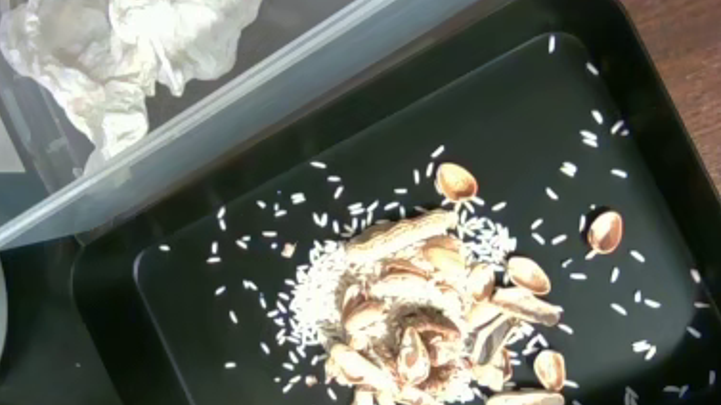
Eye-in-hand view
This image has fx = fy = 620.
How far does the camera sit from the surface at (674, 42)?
The camera is 27.0 cm from the surface at (674, 42).
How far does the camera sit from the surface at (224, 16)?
The camera is 29.2 cm from the surface at (224, 16).
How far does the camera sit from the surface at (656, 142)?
The camera is 26.2 cm from the surface at (656, 142).
